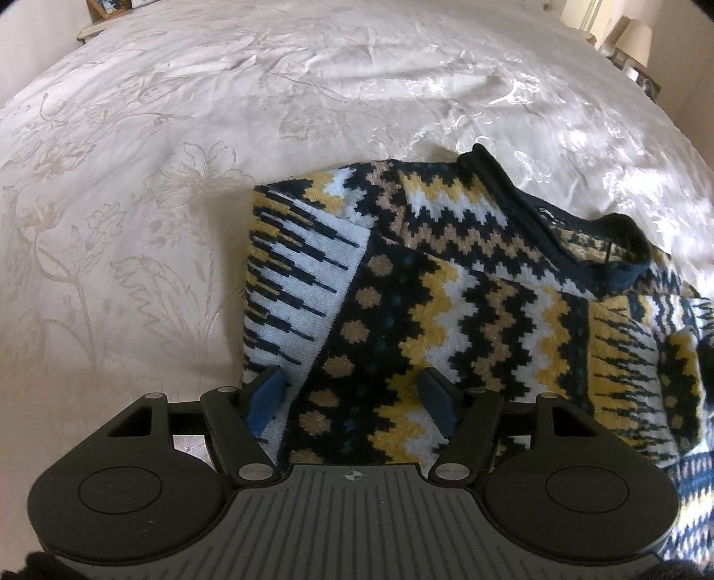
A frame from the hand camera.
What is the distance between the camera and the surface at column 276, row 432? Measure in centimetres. 12.2 centimetres
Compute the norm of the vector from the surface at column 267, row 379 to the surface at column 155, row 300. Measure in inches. 3.0 inches
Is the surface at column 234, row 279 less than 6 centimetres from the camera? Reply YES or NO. NO
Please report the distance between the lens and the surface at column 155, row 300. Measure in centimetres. 14.3 centimetres
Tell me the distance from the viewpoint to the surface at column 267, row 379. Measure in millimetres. 115 millimetres
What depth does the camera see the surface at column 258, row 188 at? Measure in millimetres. 170 millimetres
